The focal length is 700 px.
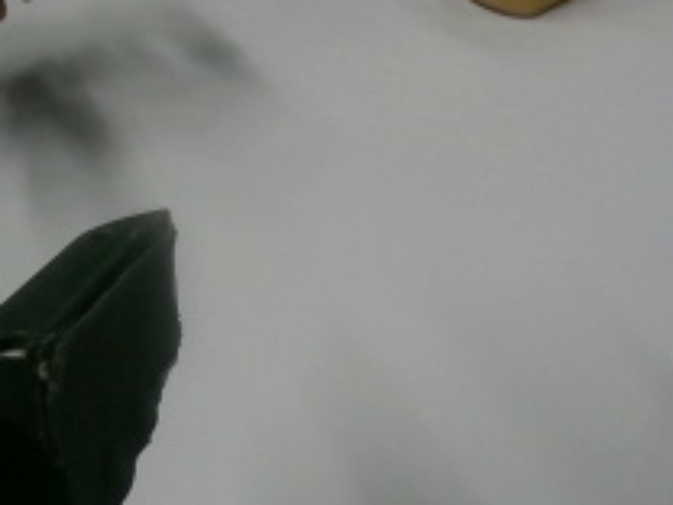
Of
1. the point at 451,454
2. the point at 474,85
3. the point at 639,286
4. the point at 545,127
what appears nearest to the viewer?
the point at 451,454

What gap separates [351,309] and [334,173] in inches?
2.88

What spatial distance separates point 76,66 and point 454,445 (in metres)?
0.314

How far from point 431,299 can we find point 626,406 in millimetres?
68

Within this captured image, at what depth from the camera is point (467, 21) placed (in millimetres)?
358

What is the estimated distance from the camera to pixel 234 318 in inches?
9.59

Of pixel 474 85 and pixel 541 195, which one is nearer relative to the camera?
pixel 541 195

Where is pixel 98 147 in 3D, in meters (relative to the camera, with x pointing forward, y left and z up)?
(0.335, 0.112, 0.050)

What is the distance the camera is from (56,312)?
0.071 metres

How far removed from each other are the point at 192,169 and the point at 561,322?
0.172m

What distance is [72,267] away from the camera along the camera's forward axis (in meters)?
0.080

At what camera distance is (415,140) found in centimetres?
29.5

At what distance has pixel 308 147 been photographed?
0.305m

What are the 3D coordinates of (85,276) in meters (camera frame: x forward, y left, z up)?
(0.078, 0.027, -0.003)

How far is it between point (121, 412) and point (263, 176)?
223mm

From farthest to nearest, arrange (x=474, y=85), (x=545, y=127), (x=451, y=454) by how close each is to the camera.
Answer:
1. (x=474, y=85)
2. (x=545, y=127)
3. (x=451, y=454)

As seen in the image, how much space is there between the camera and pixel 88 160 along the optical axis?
0.329m

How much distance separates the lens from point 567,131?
28.1cm

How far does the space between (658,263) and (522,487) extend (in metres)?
0.091

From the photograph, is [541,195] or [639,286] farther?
[541,195]

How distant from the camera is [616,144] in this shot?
0.883 feet

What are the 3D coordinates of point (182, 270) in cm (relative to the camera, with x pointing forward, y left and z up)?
(26.5, 5.7, -0.6)

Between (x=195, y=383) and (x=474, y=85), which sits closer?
(x=195, y=383)
